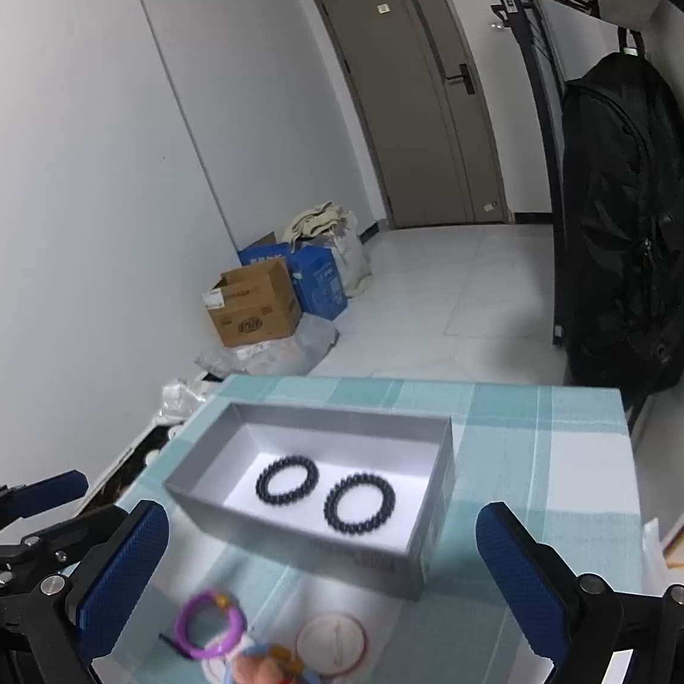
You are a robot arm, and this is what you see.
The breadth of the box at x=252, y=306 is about 287 millimetres.
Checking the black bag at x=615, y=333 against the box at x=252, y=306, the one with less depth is the black bag.
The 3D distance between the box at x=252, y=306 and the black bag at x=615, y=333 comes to 1008 millimetres.
